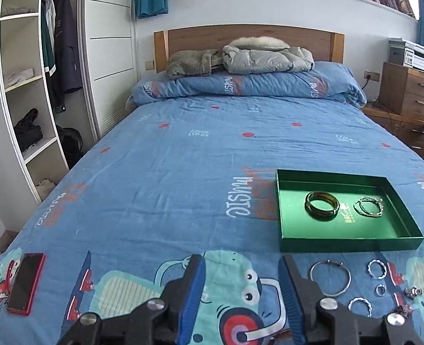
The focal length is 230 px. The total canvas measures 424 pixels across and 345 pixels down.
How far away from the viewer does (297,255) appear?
0.355 m

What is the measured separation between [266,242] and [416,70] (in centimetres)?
199.8

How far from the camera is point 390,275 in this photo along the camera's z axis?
28.0cm

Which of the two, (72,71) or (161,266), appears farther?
(72,71)

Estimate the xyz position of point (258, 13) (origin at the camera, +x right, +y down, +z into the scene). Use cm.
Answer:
(32.6, -133.4, 156.3)

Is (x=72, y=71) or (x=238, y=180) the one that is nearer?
(x=238, y=180)

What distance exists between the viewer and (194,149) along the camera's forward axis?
0.749m

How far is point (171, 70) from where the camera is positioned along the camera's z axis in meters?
1.387

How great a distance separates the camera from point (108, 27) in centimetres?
136.9

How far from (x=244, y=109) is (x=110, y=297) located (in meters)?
1.022

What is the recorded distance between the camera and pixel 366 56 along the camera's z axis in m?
1.561

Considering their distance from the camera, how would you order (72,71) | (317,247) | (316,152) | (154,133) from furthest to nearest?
(72,71) > (154,133) > (316,152) > (317,247)

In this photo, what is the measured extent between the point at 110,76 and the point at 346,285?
72.01 inches

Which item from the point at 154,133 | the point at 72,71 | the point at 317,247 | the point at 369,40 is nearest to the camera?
the point at 317,247

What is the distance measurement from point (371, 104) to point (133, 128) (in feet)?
6.129

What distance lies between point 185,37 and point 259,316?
1969 mm

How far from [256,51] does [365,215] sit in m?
1.292

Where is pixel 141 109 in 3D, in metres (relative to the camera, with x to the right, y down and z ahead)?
(-0.441, -0.396, 1.356)

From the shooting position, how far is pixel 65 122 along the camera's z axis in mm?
1422

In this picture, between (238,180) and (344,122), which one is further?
(344,122)

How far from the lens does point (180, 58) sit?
1414 mm

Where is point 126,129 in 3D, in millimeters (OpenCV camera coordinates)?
(-409, -210, 1041)

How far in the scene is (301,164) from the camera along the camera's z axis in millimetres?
615
